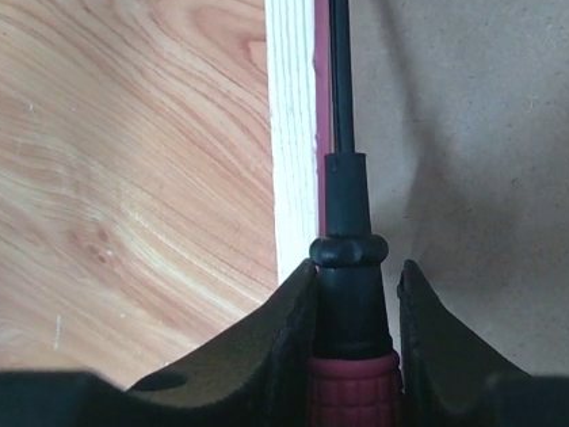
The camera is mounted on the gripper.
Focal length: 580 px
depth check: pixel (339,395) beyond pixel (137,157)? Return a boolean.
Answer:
False
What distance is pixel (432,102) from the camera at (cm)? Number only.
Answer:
13.2
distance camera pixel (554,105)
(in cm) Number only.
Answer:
11.5
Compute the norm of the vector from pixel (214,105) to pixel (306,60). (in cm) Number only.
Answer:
4.4
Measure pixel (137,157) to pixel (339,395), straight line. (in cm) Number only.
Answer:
13.7
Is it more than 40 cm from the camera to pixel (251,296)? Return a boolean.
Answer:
False
